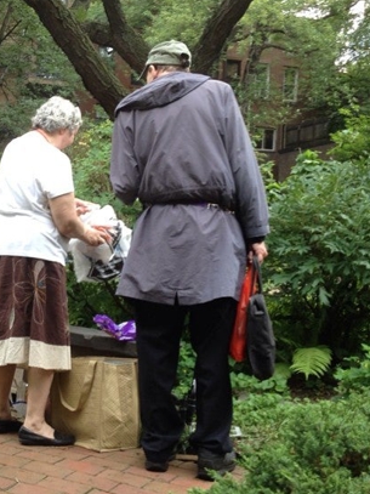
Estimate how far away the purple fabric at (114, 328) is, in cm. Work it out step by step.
Edges: (93, 321), (135, 330)
True span: about 25.5 cm
Apparent span = sqrt((135 - 93)^2 + (330 - 321)^2) = 43 px
Focal length: about 760 px
Depth = focal length * true span / apparent span = 760 * 25.5 / 43 = 450.7 cm
